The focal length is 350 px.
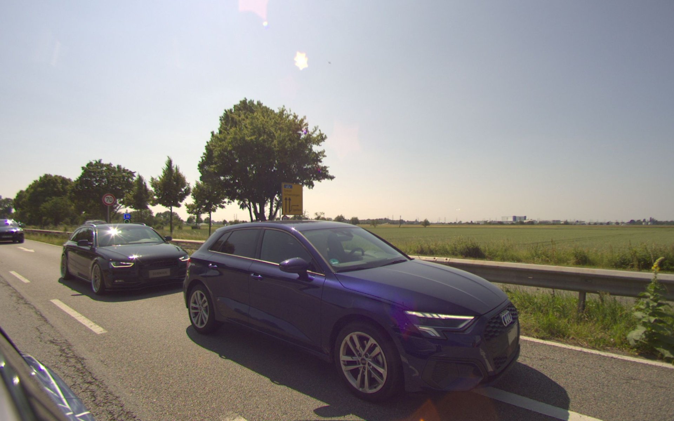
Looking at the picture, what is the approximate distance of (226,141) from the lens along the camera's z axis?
1133 inches

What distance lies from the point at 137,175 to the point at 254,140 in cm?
3857

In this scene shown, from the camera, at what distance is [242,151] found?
27.8m

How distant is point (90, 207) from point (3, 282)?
6966cm

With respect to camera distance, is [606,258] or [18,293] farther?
[606,258]

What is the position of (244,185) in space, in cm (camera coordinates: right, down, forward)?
(-806, -216, 3226)

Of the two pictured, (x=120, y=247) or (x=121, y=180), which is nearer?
(x=120, y=247)

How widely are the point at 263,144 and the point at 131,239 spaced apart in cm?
1734

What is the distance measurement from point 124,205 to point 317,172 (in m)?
48.6

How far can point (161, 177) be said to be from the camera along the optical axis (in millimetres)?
46571

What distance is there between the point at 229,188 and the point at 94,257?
89.9ft

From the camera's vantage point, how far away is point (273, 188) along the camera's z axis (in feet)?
93.7

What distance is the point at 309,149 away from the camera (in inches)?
1123

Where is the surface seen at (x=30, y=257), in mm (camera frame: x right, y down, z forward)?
(-13018, 2030, 15128)

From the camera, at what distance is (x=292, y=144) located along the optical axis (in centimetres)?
2935

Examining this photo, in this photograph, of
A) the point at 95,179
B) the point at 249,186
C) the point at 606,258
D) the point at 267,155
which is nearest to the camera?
the point at 606,258

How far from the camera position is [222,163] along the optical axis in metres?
28.4

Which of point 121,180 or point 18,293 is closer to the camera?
point 18,293

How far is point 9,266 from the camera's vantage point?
1214cm

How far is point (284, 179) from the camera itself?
30.8m

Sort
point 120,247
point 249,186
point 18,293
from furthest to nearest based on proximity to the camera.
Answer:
1. point 249,186
2. point 120,247
3. point 18,293

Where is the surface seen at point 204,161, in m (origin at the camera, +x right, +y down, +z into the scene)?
(-11.05, -4.01, 30.52)

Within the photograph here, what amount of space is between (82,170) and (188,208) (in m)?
29.3
